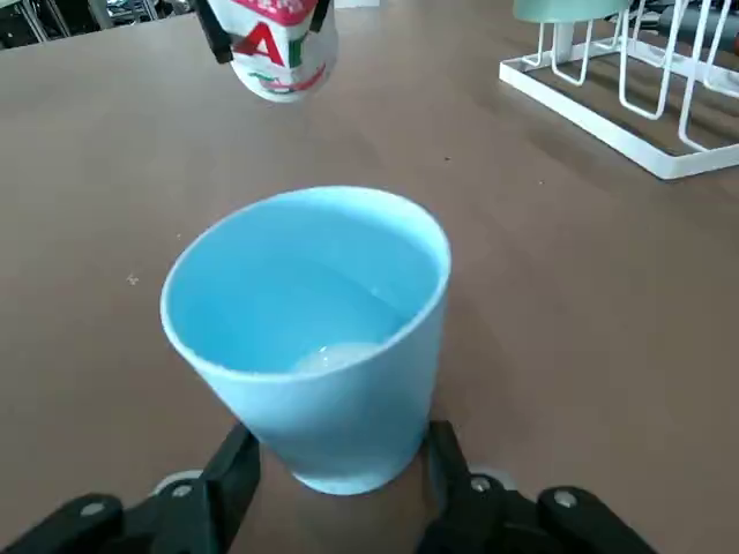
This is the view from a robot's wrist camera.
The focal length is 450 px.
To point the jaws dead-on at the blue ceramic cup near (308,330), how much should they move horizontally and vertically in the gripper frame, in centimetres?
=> Go 1.5 centimetres left and 3.3 centimetres up.
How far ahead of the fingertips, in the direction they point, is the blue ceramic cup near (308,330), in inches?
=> Something like 0.8 inches.
